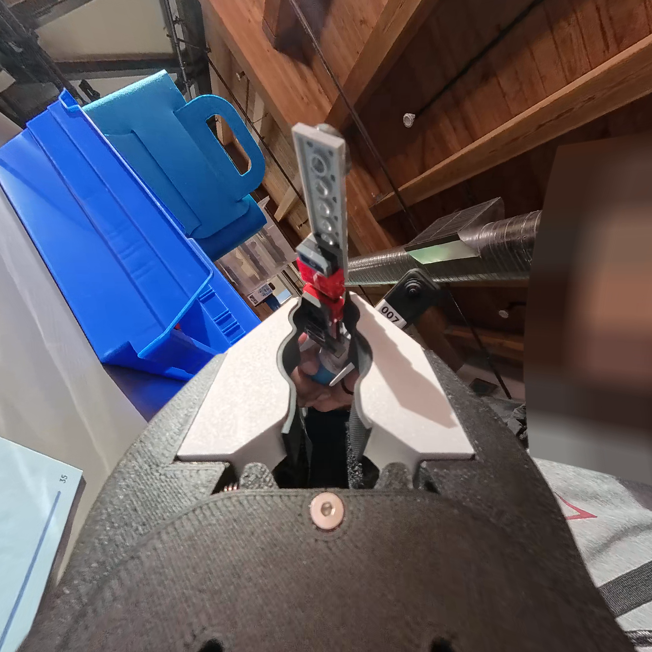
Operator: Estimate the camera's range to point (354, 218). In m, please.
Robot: 4.006 m.
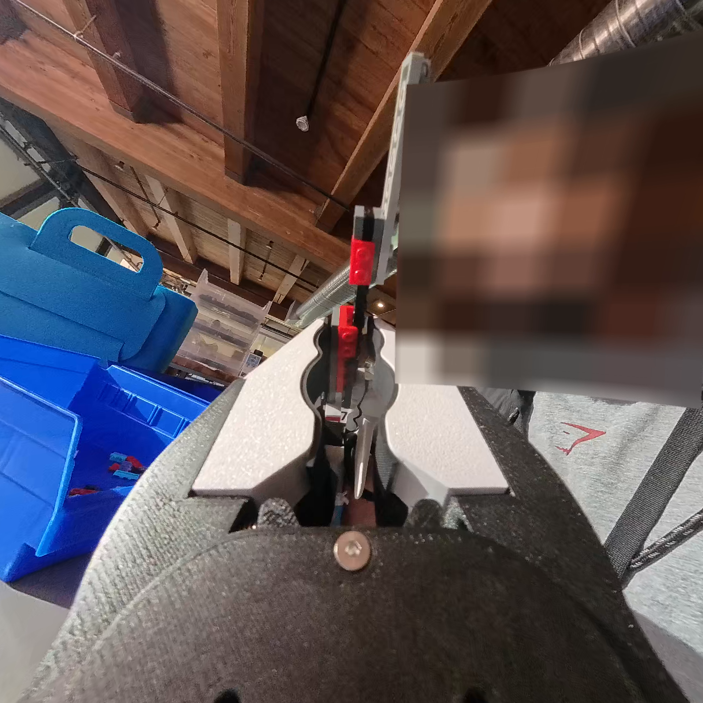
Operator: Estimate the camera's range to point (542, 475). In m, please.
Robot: 0.066 m.
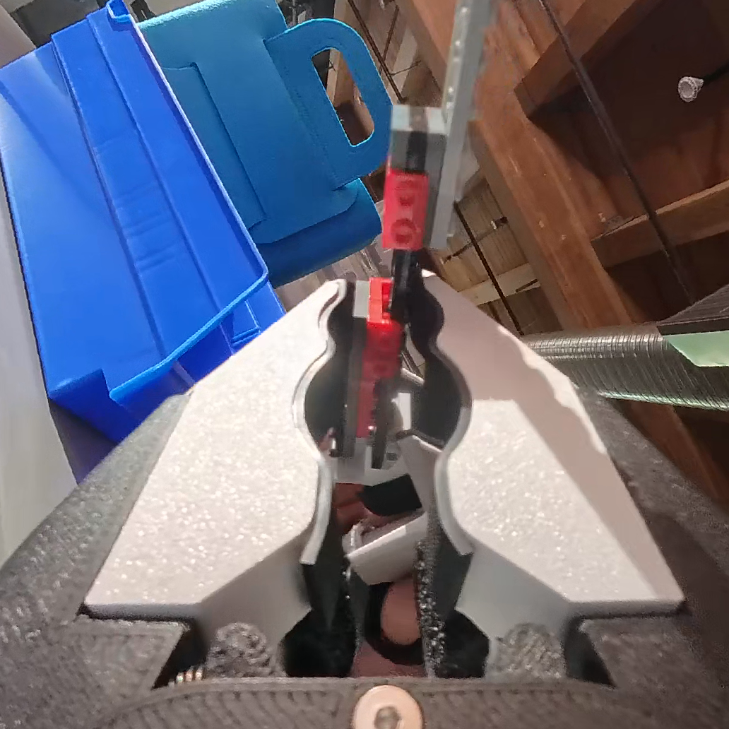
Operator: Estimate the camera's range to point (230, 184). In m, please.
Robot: 0.632 m.
